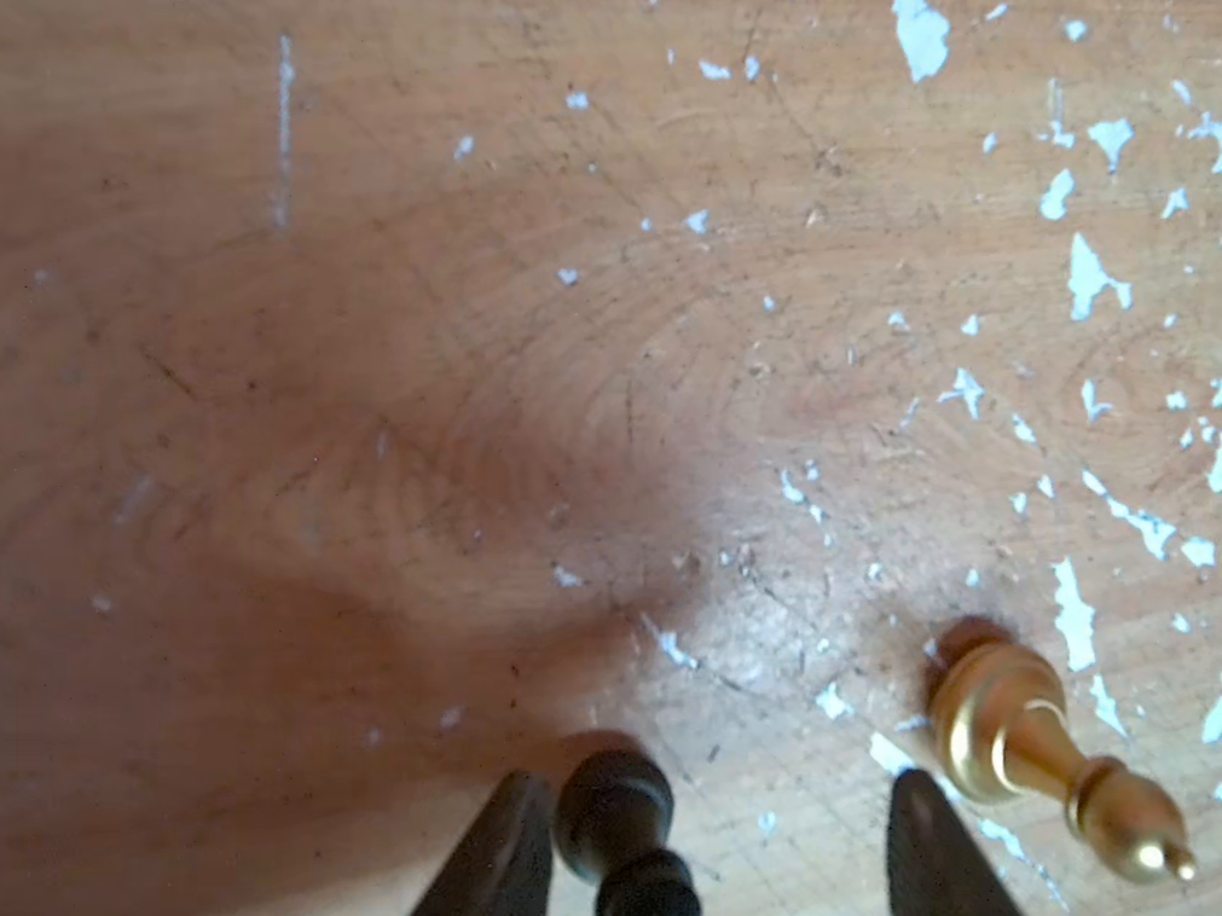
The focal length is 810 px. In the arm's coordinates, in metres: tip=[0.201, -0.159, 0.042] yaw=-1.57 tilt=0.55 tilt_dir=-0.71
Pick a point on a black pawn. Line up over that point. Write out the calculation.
Black pawn: at (624, 862)
Where the gripper would land: (645, 701)
Gap right in the picture ≈ -0.007 m
Gap up in the picture ≈ -0.012 m
Picture right, in the arm's axes = (cos(yaw), sin(yaw)) = (cos(-1.57), sin(-1.57)) = (0.001, -1.000)
Picture up, in the arm's axes = (-sin(yaw), cos(yaw)) = (1.000, 0.001)
Move = gap right × picture right + gap up × picture up = -0.007 × (0.001, -1.000) + (-0.012) × (1.000, 0.001) = (-0.012, 0.007) m
Target = tip + move = (0.201, -0.159) + (-0.012, 0.007) = (0.189, -0.152) m
Distance to move = √((-0.012)² + 0.007²) = 0.014 m
Lined up before the move (within 0.02 m)? 0.014 < 0.02, so yes
